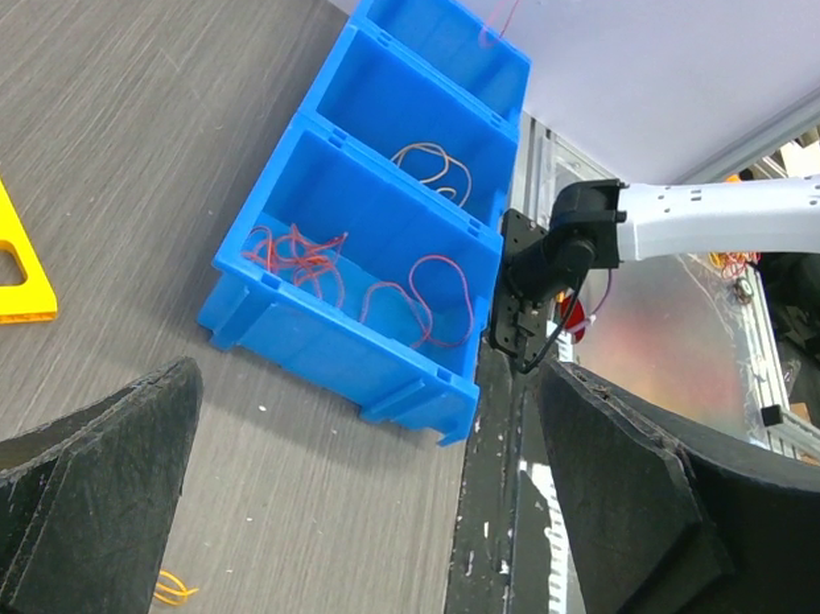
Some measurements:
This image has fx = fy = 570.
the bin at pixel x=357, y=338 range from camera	37.8 cm
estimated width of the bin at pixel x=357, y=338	17.3 cm
